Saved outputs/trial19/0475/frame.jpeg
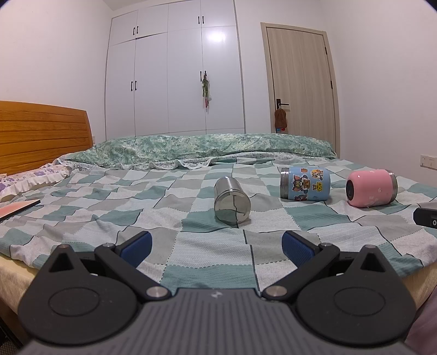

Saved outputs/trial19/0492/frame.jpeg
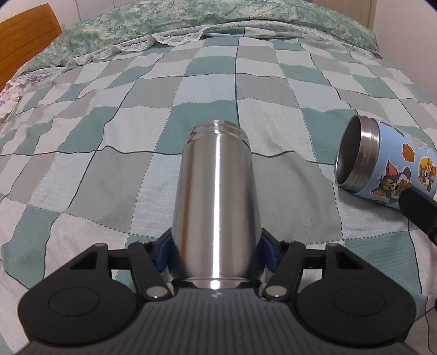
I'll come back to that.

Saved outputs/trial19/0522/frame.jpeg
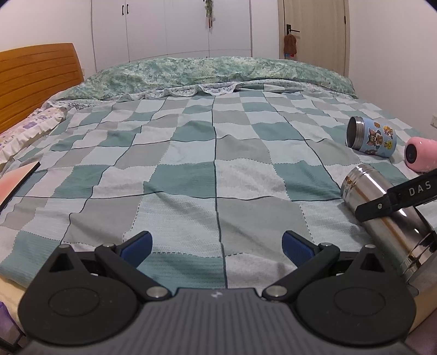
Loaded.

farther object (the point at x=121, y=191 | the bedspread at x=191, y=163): The bedspread at x=191, y=163.
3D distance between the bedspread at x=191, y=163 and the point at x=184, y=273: 212 mm.
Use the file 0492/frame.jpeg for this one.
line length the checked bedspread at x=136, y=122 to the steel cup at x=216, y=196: 212 mm.
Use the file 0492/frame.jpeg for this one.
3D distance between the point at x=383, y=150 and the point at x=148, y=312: 193 mm.
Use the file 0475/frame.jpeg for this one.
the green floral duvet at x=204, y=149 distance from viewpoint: 1135 mm.
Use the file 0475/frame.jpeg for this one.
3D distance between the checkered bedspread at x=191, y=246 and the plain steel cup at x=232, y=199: 116 mm.
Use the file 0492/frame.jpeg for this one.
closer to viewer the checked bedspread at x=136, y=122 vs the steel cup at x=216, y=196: The steel cup.
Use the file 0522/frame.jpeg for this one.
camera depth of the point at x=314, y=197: 252 mm.
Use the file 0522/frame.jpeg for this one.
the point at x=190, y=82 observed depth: 903 mm.
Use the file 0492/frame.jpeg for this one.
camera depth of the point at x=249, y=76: 339 mm.
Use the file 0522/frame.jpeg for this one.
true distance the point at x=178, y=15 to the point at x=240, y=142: 2000 mm.
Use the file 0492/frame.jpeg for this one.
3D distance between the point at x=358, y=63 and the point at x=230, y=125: 591 mm.
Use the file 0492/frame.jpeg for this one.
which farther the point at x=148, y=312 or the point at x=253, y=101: The point at x=253, y=101.
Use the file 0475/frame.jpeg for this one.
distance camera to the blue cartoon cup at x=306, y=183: 420 mm.
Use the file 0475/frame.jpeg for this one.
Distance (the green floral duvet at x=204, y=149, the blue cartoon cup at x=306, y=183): 785 mm.
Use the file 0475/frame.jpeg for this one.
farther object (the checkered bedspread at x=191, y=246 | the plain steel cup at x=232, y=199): The plain steel cup.
